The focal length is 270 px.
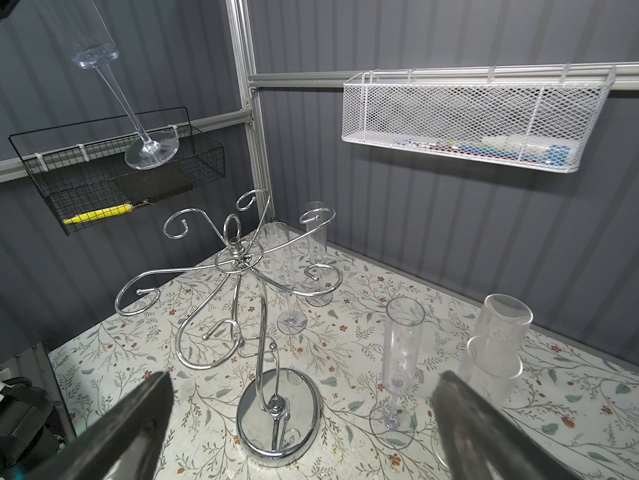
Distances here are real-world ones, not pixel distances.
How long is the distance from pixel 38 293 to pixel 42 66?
458mm

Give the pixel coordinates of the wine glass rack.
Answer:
[239,257]

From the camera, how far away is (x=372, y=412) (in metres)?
0.48

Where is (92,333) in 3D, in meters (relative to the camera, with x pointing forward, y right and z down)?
(0.630, -0.560, 0.214)

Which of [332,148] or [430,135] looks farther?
[332,148]

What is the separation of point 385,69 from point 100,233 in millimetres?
783

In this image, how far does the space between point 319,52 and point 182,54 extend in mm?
363

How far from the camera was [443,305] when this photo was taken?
0.67 meters

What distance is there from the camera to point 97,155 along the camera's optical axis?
58.0 cm

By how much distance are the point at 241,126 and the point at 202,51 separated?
0.734 ft

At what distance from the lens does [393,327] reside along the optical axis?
0.34 metres

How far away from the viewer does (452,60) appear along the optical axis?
0.52 m

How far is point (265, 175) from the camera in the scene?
1.00 m

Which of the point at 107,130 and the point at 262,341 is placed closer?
the point at 262,341

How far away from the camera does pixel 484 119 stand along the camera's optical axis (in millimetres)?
444

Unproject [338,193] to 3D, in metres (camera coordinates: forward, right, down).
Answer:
(0.837, 0.054, -0.136)

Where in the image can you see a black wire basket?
(100, 183)

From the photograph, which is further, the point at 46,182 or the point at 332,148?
the point at 332,148

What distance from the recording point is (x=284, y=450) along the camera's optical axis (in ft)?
1.38
